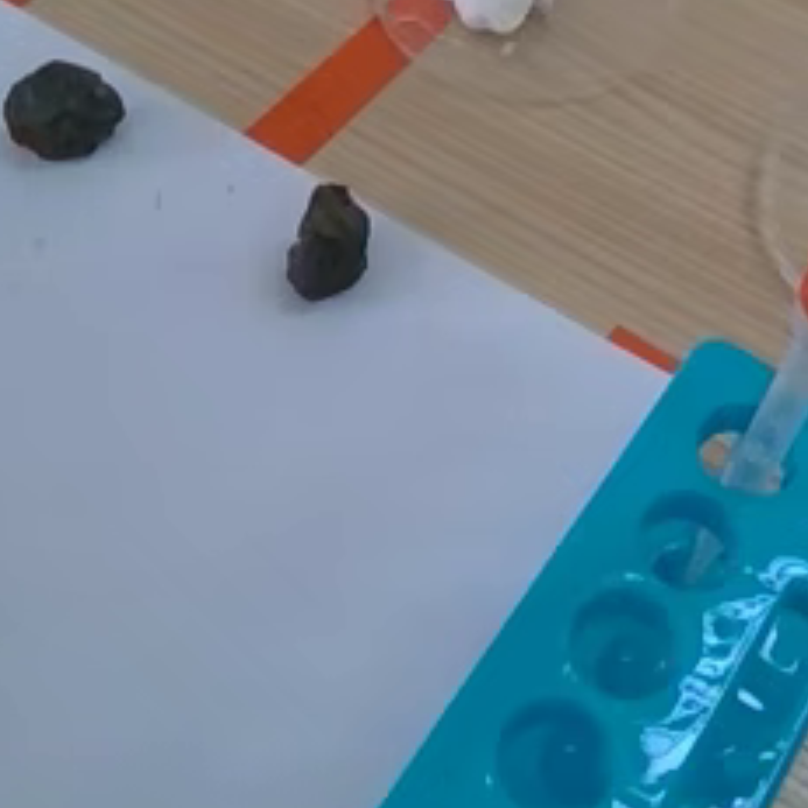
How much is the width of the dark stone at (61,113)?
a) 2 inches
b) 5 inches
c) 1 inch
d) 3 inches
=> c
Range to the dark stone at (61,113)?
a) 14 inches
b) 4 inches
c) 6 inches
d) 9 inches
=> a
